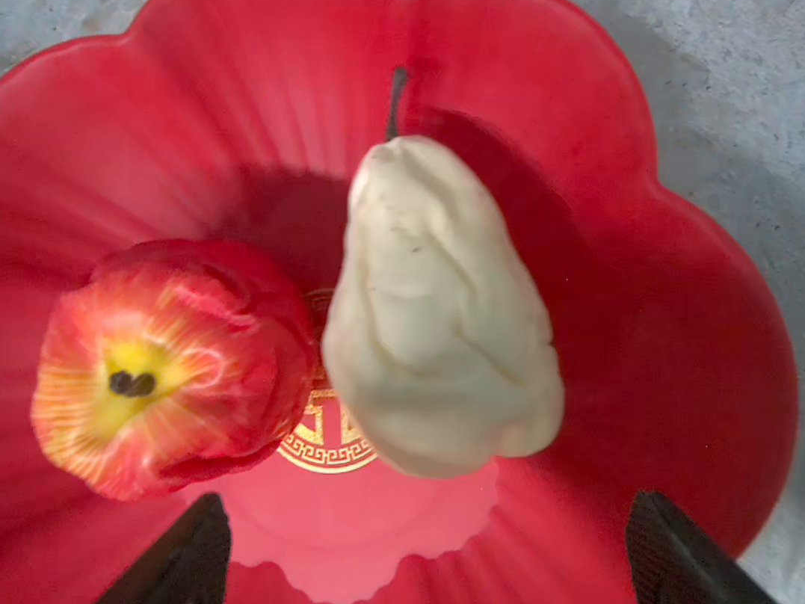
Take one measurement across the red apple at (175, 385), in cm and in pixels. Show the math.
Actual size ≈ 5.7 cm
Opposite edges: (132, 251), (206, 478)
Size in the image = √((206 − 132)² + (478 − 251)²) = 239 px
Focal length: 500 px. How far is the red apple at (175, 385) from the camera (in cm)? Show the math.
Depth = focal length × actual size / size in the image = 500 × 5.7 / 239 = 11.9 cm
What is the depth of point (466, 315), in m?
0.126
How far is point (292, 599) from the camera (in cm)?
16.9
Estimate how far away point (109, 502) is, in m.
0.170
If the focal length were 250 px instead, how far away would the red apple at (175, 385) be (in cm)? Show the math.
Depth = focal length × actual size / size in the image = 250 × 5.7 / 239 = 6.0 cm
